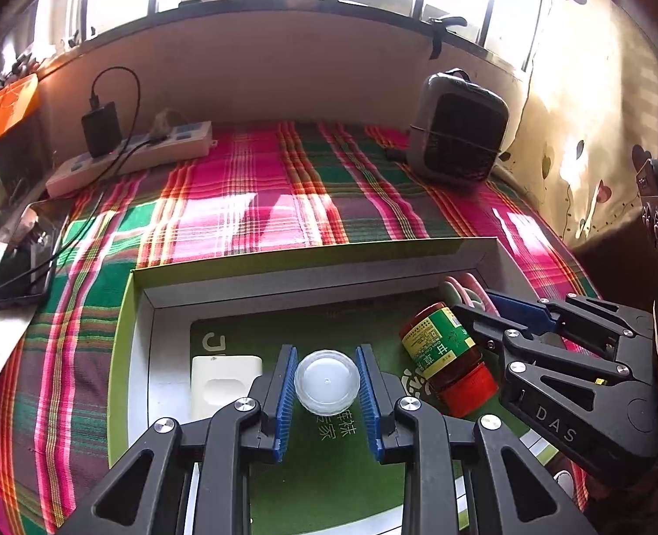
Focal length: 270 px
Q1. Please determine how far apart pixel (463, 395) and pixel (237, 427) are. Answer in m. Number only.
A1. 0.099

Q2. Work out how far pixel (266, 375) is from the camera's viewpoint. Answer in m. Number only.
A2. 0.092

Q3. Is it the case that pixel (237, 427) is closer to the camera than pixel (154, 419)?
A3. yep

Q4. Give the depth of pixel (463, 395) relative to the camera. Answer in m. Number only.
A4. 0.104

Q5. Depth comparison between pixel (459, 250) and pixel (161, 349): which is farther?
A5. pixel (459, 250)

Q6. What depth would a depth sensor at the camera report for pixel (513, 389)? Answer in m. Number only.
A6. 0.078

